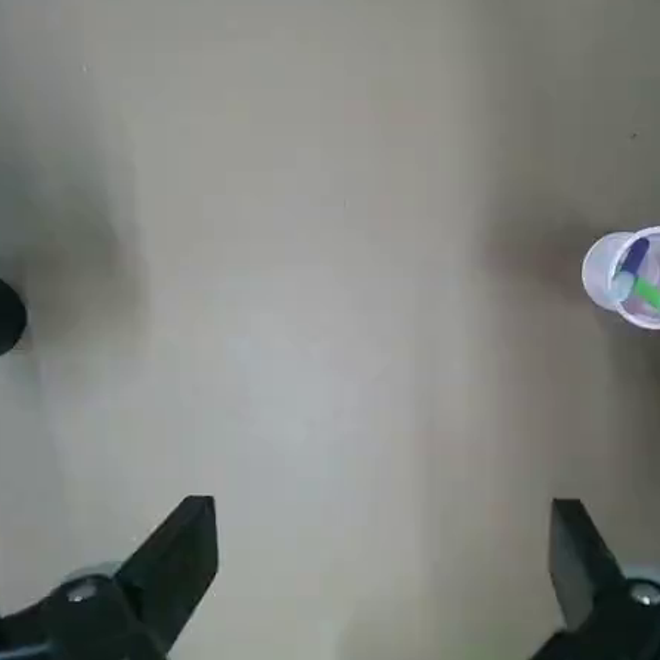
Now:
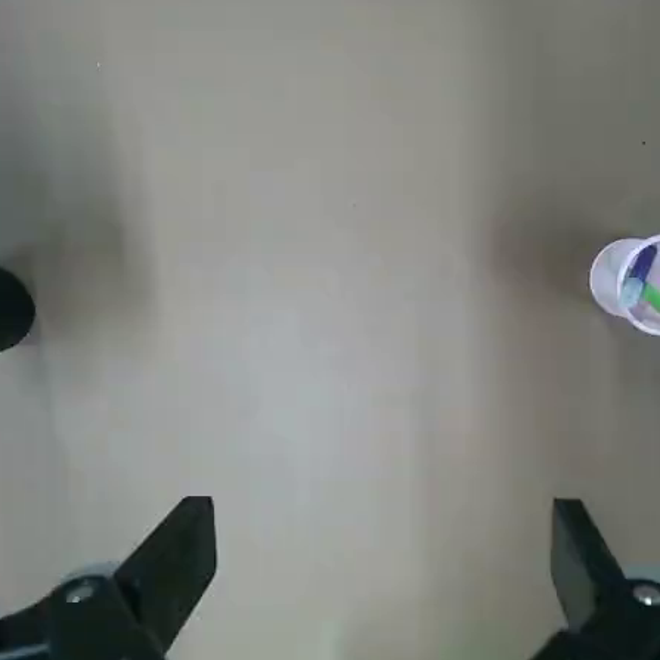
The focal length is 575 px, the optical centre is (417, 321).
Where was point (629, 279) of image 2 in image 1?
[620, 273]
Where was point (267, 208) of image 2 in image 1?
[258, 210]
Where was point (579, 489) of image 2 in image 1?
[577, 489]
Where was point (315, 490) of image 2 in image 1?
[310, 491]
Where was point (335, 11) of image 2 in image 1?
[322, 11]
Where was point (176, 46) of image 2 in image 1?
[164, 50]
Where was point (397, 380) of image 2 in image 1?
[391, 379]
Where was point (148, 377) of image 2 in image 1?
[142, 380]
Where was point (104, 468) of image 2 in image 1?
[100, 472]
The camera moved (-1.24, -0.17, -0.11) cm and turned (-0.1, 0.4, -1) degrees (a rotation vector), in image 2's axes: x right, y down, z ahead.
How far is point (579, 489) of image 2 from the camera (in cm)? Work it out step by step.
Same point in image 1: (577, 489)
Lens distortion: small
With the camera's turn undone = (577, 489) rotated by (0.1, -0.4, 1) degrees = (570, 490)
Shift in x = 570 - 579 = -9 px, too small to triangulate
Depth by eye ~ 63.5 cm
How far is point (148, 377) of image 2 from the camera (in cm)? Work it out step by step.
Same point in image 1: (142, 380)
Lens distortion: small
With the camera's turn undone = (142, 380) rotated by (0.1, -0.4, 1) degrees = (136, 374)
Shift in x = 136 - 148 = -12 px
Pixels from centre = 136 - 417 = -281 px
Depth = (focal length * move right - pixels from centre * move ahead) / shift = (575 * (-1.24) - (-281) * (-0.11)) / (-12) = (-713 - 30.91) / (-12) = -743.91 / (-12) = 62.0 cm
